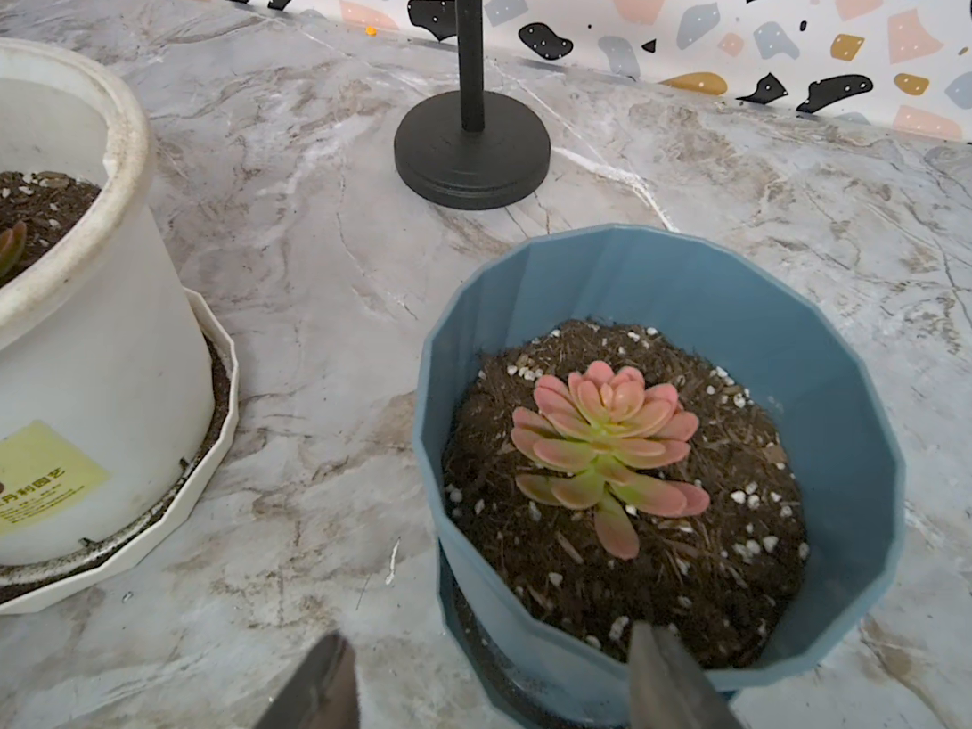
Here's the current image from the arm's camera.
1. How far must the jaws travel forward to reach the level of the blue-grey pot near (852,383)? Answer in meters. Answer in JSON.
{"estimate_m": 0.094}
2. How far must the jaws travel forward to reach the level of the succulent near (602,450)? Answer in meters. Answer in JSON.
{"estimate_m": 0.095}
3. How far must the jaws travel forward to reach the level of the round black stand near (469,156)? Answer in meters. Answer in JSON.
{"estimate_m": 0.341}
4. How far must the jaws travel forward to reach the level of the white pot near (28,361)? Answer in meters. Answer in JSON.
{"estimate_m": 0.093}
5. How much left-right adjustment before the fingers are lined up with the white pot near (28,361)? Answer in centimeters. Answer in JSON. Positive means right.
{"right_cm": -14.4}
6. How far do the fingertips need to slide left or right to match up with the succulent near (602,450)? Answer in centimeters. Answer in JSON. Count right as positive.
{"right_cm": 3.2}
